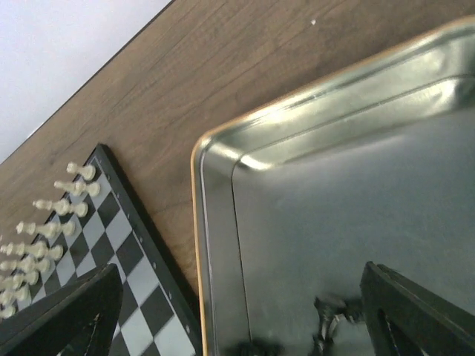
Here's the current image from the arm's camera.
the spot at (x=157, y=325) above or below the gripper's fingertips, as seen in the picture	below
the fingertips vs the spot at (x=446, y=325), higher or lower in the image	higher
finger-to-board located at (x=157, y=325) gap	7.3 inches
